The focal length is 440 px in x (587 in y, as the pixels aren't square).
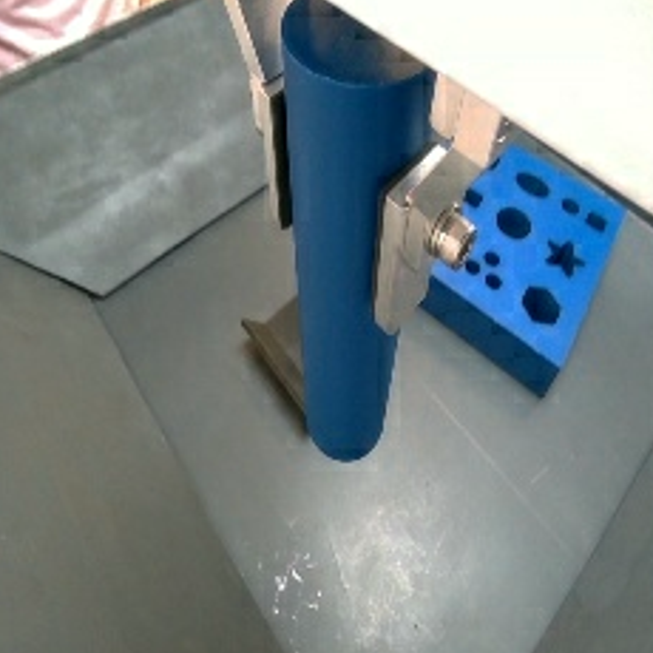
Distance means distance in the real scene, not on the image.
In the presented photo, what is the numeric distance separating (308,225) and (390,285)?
1.07 inches

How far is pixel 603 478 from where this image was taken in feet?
1.483

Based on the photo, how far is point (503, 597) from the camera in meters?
0.401

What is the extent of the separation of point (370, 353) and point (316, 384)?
27 millimetres

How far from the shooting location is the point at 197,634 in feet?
1.105

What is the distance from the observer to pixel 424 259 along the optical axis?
0.119 metres

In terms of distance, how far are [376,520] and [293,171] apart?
360 millimetres

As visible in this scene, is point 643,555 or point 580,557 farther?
point 580,557

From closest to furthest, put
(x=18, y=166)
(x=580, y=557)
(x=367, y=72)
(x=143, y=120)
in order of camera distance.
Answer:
(x=367, y=72), (x=580, y=557), (x=18, y=166), (x=143, y=120)

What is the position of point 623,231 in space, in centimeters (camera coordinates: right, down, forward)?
(40.9, -9.8, 60.8)

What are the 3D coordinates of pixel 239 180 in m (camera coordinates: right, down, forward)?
(-0.121, -0.154, 0.622)

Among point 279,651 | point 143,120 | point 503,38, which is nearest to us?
point 503,38

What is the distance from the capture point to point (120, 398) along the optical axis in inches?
17.87

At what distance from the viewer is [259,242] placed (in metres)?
0.595

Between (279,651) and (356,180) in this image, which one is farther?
(279,651)

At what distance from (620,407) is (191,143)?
576 millimetres

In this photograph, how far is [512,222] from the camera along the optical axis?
570 mm

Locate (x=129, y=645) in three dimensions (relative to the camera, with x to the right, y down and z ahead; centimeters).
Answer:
(-13.7, 16.6, 30.1)

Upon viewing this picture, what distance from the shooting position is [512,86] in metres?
0.065

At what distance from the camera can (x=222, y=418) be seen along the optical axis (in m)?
0.480

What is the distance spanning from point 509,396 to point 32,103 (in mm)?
607

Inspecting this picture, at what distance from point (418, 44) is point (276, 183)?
0.072 metres

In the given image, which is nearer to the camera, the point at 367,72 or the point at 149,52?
the point at 367,72
